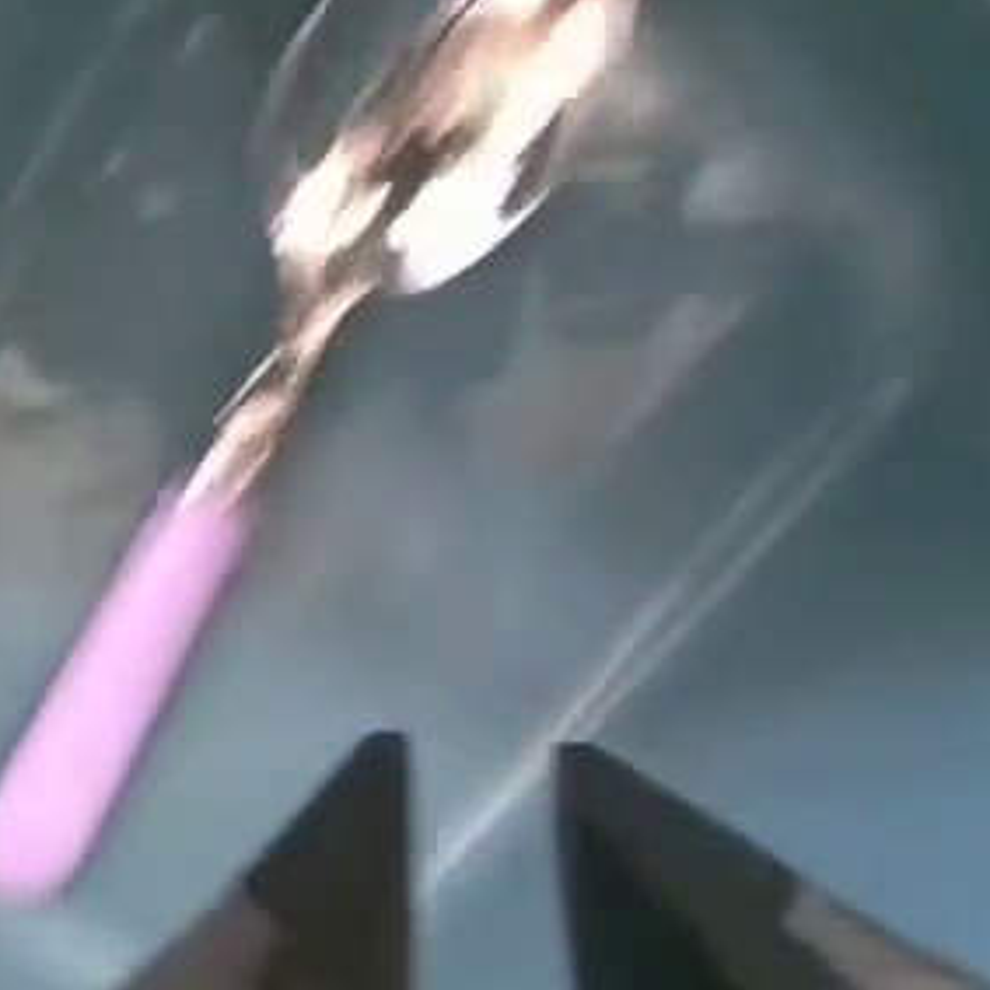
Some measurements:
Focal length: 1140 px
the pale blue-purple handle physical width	1.6 cm
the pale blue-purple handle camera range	18.0 cm
